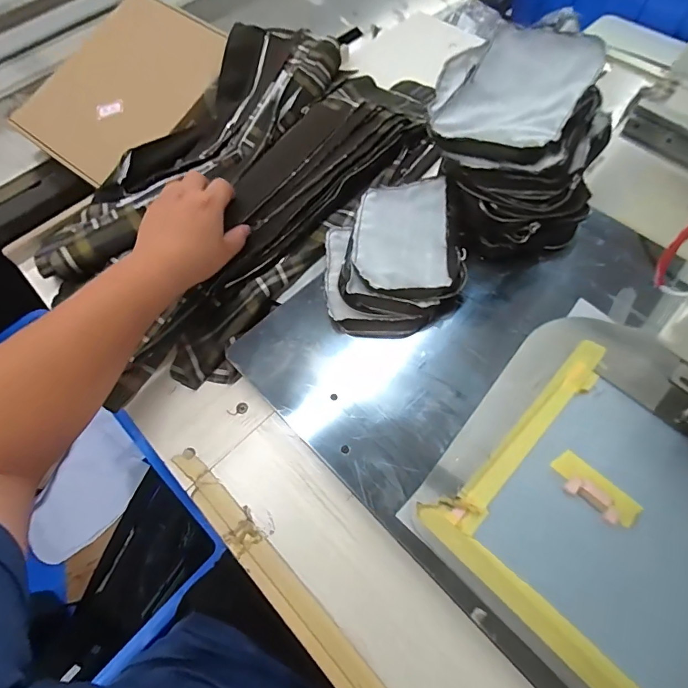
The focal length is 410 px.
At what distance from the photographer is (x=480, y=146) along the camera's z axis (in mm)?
386

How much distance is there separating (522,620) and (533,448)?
140mm

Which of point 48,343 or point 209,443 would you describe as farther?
point 209,443

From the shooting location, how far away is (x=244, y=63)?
649 millimetres

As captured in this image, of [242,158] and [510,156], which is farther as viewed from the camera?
[242,158]

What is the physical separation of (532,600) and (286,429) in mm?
261

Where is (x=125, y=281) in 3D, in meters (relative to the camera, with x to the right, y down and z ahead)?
(-0.200, -0.058, 0.379)

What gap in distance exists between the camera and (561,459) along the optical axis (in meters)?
0.38

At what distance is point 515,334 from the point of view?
44.7cm

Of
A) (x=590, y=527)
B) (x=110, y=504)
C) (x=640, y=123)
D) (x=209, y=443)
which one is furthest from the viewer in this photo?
(x=110, y=504)

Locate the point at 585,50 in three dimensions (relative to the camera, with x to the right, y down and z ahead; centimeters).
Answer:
(21.7, -26.3, 37.1)

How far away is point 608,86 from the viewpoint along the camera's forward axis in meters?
0.63

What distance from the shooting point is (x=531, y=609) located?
33.4cm

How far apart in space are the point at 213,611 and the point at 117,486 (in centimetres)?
30.1

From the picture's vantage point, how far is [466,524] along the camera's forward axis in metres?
0.36

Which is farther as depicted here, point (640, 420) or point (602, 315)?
point (602, 315)

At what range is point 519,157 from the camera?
1.223 ft

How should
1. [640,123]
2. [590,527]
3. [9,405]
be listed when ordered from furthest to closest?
[640,123] → [590,527] → [9,405]

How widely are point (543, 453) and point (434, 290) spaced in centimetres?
19.0

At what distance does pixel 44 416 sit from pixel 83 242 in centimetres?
26.1

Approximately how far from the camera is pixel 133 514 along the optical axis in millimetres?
698

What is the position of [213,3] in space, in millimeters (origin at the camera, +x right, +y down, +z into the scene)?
(-269, -703, 854)

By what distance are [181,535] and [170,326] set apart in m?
0.40
